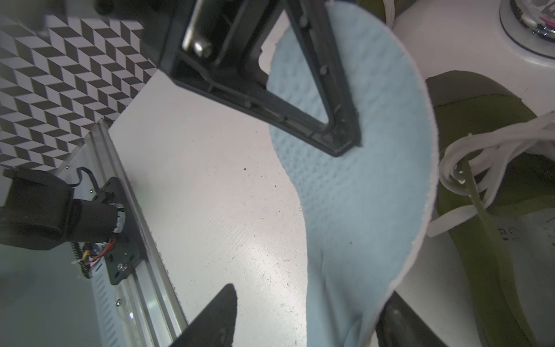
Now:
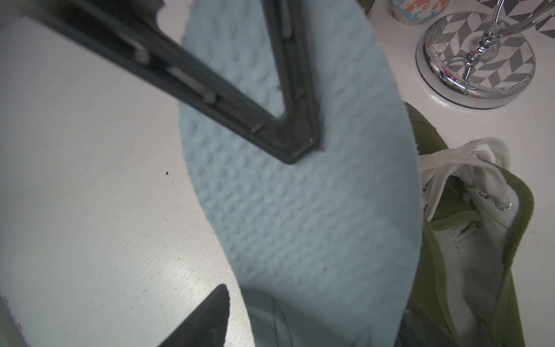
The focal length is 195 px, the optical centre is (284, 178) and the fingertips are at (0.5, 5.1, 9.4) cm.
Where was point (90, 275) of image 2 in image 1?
[200, 242]
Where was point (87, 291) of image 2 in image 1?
[199, 254]
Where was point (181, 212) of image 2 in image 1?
[255, 200]
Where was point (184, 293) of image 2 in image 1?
[258, 262]
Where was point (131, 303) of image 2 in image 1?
[225, 265]
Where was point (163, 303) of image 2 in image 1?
[245, 268]
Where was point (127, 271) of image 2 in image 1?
[222, 242]
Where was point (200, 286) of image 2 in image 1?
[269, 258]
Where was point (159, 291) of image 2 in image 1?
[242, 259]
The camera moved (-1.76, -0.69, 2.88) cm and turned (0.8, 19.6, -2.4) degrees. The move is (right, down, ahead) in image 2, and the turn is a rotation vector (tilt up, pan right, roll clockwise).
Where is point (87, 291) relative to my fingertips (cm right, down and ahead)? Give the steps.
Same point in image 1: (199, 254)
Lens distortion: small
Corrected for the turn = (199, 254) rotated by (-0.8, -19.6, 2.4) degrees = (96, 271)
Shift in y = 271 - 291 = -20 px
Pixels from centre = 271 - 178 = 93 px
Depth = (focal length * move down - pixels from centre * move ahead) / shift = (195 * (-0.69) - 93 * 2.88) / (-20) = (-134.55 - 267.84) / (-20) = -402.39 / (-20) = 20.1 cm
Right of the camera ≈ -20.4 cm
Down from the camera ≈ 11.0 cm
Offset = (right, down, depth) - fingertips = (-20.4, 11.0, 20.1) - (0.5, 5.1, 9.4) = (-20.9, 5.9, 10.7) cm
Would the fingertips close on that exact spot? no
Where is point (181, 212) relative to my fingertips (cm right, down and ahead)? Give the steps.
Same point in image 1: (255, 200)
Lens distortion: small
Corrected for the turn = (255, 200) rotated by (-0.8, -19.6, 2.4) degrees = (179, 203)
Shift in y = 203 - 212 = -9 px, too small to triangulate
Estimated depth ≈ 22.4 cm
Right of the camera = (x - centre x) * depth / focal length = (181 - 284) * 22.4 / 195 = -11.8 cm
Down from the camera = (y - centre y) * depth / focal length = (212 - 178) * 22.4 / 195 = 3.9 cm
Offset = (right, down, depth) - fingertips = (-11.8, 3.9, 22.4) - (0.5, 5.1, 9.4) = (-12.3, -1.2, 13.0) cm
Would the fingertips close on that exact spot? no
